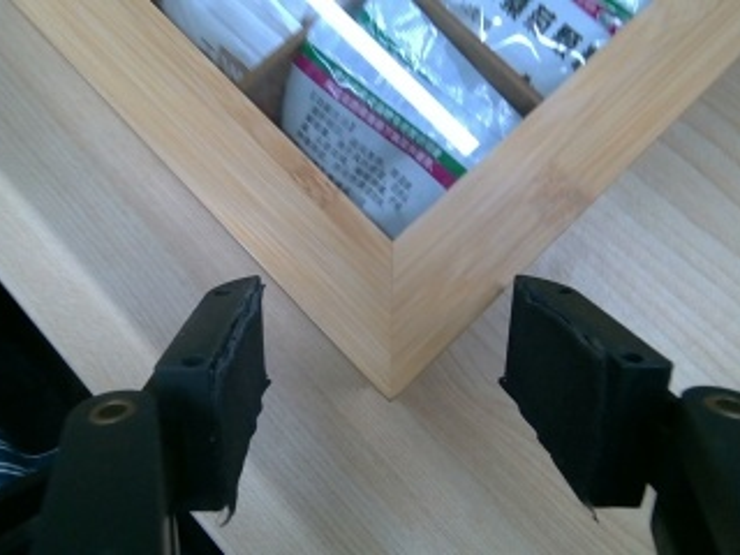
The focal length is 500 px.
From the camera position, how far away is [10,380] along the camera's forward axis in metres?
0.234

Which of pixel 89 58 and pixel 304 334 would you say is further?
pixel 304 334

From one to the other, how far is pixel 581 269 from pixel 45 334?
0.208 m

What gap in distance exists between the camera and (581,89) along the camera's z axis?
0.115 metres

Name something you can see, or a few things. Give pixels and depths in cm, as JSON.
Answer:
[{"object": "tea box", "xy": [410, 278], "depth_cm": 10.7}]

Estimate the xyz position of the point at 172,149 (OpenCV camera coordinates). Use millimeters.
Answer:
(-44, -28, 108)

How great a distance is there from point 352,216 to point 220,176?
30 millimetres

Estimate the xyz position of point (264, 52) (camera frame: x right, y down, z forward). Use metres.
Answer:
(-0.028, -0.060, 0.133)

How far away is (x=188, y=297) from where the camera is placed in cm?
18.9

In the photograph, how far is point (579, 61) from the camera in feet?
0.438

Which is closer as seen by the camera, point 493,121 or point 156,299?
point 493,121

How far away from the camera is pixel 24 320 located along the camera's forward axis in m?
0.243

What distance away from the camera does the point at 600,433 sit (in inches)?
2.91

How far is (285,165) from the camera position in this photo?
0.108 metres

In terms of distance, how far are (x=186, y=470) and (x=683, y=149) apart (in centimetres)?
22.3

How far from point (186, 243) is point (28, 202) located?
0.219ft

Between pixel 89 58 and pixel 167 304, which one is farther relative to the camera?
pixel 167 304

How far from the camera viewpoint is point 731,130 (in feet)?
0.701
